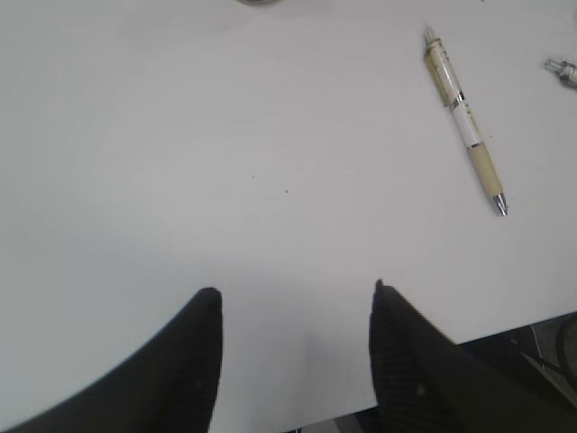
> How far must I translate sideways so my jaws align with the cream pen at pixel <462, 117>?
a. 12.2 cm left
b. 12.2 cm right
b. 12.2 cm right
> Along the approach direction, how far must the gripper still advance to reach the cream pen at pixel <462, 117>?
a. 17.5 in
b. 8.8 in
b. 8.8 in
